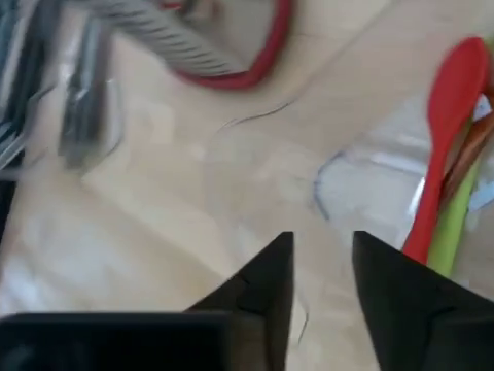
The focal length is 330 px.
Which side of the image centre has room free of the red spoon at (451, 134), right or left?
left
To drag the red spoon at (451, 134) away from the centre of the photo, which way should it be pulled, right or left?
right
